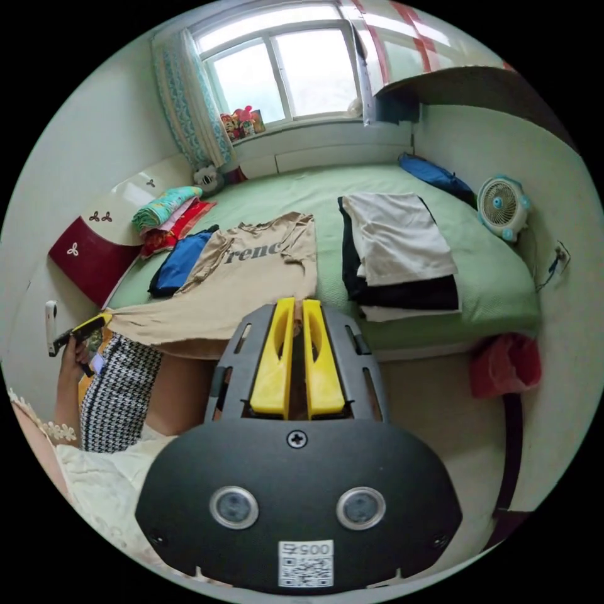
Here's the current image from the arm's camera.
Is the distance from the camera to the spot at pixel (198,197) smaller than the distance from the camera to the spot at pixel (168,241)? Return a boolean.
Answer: false
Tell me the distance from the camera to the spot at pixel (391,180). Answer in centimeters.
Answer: 85.1
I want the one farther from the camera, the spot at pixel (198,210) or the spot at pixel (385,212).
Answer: spot at pixel (198,210)
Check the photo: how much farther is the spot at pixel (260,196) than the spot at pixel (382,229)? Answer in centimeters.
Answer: 64.6
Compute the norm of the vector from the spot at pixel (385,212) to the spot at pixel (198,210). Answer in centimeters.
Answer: 128.6
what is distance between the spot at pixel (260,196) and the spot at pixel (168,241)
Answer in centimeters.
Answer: 66.1
